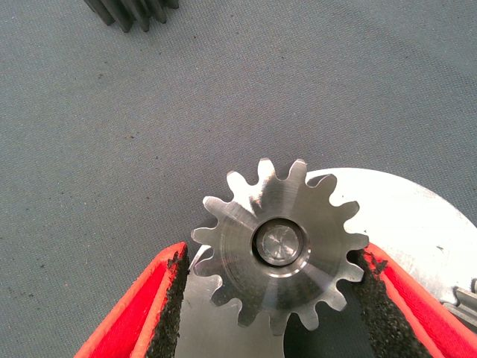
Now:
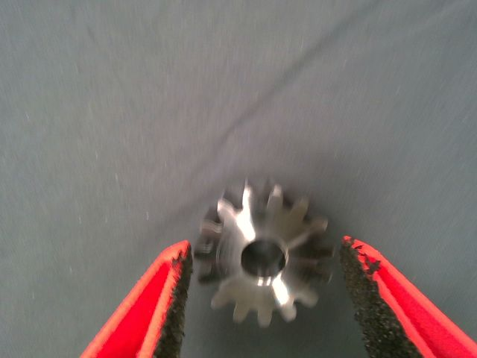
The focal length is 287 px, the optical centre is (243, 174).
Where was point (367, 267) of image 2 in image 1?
on the gripper
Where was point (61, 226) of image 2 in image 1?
out of view
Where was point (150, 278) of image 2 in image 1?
on the gripper
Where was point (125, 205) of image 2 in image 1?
out of view
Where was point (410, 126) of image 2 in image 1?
out of view
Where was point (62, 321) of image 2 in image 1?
out of view
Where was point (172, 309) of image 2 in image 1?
on the gripper
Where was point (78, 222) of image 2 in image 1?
out of view
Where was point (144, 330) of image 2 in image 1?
on the gripper
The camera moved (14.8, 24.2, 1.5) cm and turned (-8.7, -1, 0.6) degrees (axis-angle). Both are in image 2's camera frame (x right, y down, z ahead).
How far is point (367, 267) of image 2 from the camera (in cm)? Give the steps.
In image 1: it moves with the camera, so can't triangulate
Estimated depth ≈ 7.8 cm
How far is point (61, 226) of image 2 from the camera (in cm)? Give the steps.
In image 1: out of view, so can't triangulate
Estimated depth ≈ 13.1 cm
